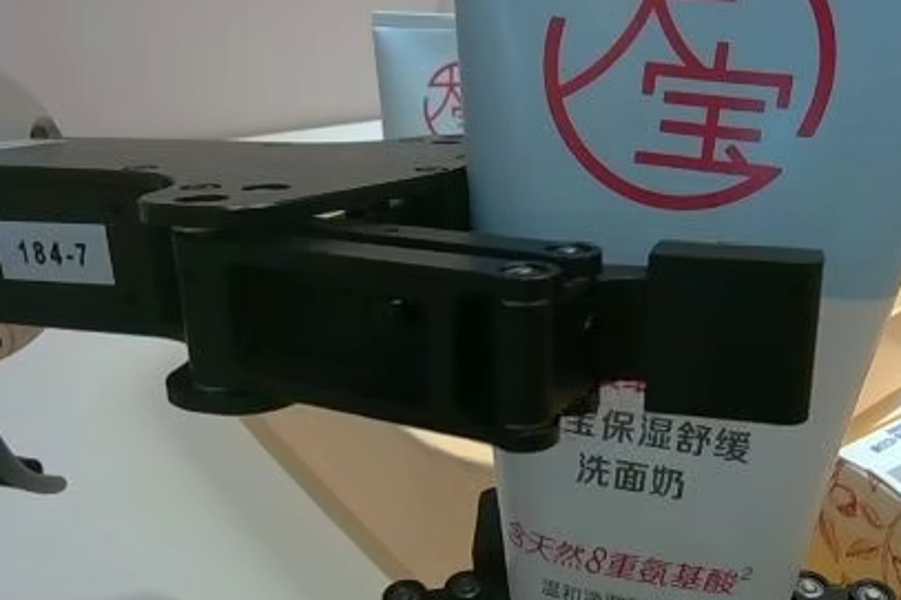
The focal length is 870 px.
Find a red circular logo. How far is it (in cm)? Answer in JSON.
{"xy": [720, 100], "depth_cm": 9.0}
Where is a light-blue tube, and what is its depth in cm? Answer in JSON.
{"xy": [725, 18], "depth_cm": 8.6}
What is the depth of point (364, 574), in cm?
32.9
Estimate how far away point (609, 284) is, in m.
0.099
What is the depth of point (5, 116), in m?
0.164
